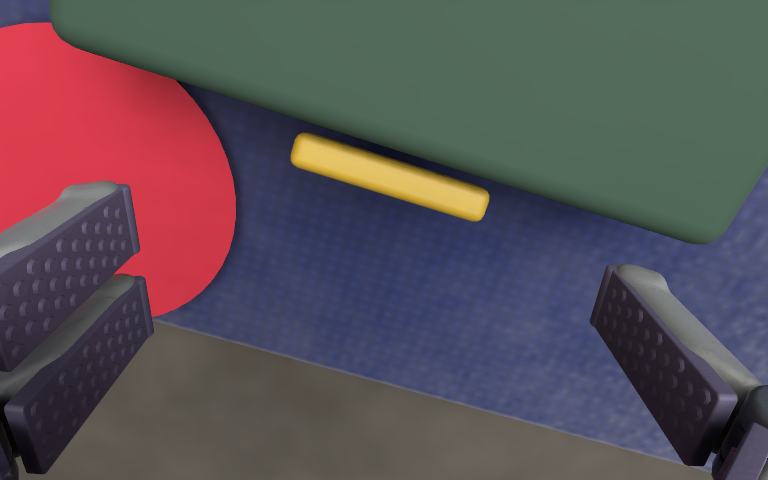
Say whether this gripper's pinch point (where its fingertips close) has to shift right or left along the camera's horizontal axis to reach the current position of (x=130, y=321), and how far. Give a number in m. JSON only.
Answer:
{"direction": "left", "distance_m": 0.061}

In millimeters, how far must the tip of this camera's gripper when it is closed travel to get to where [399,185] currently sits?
68

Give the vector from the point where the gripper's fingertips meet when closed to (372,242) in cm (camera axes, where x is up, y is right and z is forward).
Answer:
(0.9, -0.3, 14.0)

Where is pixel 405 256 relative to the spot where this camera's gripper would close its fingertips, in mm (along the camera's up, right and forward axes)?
(1, 15, 143)

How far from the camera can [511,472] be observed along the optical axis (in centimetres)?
35.3

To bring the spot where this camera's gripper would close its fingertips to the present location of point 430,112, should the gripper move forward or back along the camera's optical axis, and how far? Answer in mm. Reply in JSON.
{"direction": "forward", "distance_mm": 40}

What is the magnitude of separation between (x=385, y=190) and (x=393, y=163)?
0.01 meters

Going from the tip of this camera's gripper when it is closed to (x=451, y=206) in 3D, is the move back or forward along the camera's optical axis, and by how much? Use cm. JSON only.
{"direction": "forward", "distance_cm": 6.2}

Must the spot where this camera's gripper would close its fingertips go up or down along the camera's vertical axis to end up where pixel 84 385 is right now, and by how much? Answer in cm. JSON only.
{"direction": "down", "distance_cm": 2.2}

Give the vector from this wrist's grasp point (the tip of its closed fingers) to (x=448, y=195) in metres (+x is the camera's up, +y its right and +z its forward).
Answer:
(0.027, 0.028, 0.061)

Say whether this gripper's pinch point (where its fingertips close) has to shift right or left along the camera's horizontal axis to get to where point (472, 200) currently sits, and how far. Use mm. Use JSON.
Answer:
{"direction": "right", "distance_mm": 38}

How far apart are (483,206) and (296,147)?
76 millimetres

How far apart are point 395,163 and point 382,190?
1.2cm

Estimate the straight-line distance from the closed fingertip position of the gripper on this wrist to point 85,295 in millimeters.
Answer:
66

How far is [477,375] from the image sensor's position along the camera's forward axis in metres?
0.31

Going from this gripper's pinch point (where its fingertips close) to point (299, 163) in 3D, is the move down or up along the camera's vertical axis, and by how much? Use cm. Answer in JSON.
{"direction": "up", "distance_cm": 3.9}

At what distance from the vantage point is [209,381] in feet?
1.08

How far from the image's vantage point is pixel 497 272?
278 millimetres

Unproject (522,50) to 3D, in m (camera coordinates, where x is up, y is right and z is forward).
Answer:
(0.062, 0.046, 0.164)

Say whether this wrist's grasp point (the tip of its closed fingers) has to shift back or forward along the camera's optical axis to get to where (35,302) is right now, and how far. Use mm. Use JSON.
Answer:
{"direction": "back", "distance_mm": 41}
